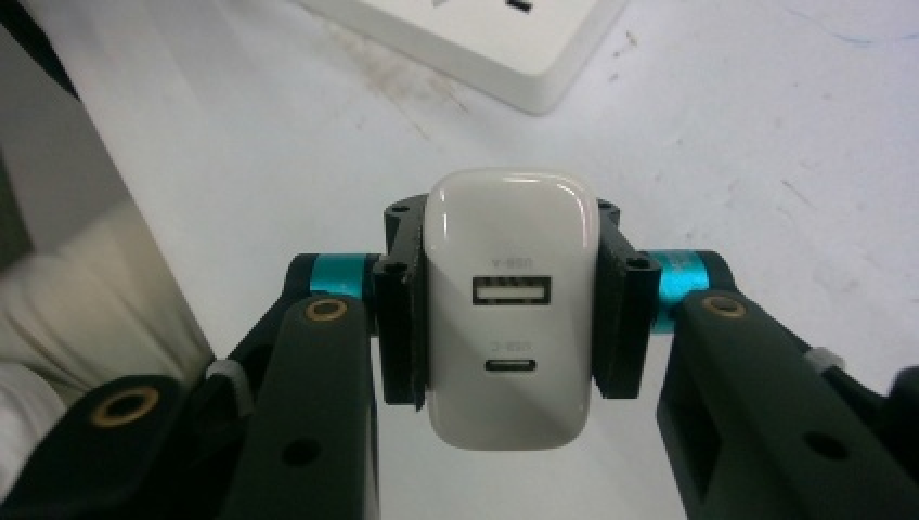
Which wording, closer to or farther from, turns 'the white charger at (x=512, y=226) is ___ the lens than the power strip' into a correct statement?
closer to

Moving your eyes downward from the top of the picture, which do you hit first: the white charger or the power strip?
the power strip

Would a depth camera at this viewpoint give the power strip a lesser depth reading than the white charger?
no

